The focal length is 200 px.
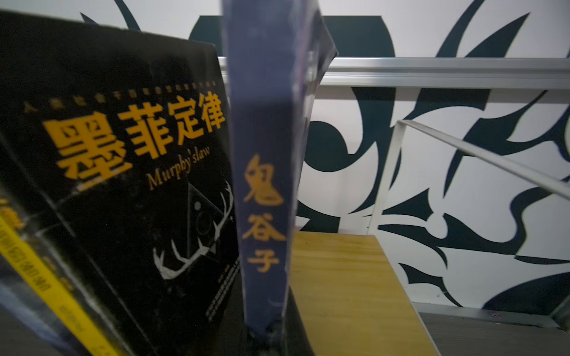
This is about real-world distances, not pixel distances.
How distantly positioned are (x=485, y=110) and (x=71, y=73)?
0.440 metres

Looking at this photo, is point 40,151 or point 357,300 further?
point 357,300

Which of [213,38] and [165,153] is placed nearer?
[165,153]

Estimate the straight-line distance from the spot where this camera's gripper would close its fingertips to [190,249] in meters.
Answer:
0.071

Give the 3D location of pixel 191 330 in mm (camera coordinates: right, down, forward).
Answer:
(-55, 96, 136)

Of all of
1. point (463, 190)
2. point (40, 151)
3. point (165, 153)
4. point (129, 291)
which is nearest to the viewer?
point (40, 151)

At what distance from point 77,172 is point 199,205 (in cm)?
7.2

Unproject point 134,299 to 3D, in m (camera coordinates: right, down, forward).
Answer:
(-0.071, 0.057, 0.102)

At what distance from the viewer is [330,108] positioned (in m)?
0.303

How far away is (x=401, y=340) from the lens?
0.174 metres

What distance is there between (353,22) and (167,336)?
34.6 centimetres

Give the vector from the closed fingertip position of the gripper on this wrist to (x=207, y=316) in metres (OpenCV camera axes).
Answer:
(-0.048, 0.046, 0.056)

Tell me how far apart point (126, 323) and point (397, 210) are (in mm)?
404

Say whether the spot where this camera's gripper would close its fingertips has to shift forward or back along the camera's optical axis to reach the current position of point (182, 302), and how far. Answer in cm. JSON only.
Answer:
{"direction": "forward", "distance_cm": 3.5}

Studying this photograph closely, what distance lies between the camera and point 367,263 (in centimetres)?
24.2

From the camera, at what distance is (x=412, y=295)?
44.0 cm

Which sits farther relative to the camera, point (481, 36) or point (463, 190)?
point (463, 190)

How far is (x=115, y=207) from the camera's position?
9.6 cm

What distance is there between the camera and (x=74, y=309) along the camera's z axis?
0.296ft

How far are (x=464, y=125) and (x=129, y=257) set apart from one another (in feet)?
1.391

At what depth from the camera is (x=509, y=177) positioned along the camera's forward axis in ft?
1.060

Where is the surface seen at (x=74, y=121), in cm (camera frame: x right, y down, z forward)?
(-8.1, -2.3, 8.2)

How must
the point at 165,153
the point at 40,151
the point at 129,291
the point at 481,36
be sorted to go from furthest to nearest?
the point at 481,36 > the point at 165,153 > the point at 129,291 > the point at 40,151

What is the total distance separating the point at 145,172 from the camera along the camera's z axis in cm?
10.8

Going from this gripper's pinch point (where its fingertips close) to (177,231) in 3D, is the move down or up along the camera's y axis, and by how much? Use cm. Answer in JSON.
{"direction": "up", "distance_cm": 2.0}

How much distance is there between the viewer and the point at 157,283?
114 millimetres

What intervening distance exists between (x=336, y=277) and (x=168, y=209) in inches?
7.49
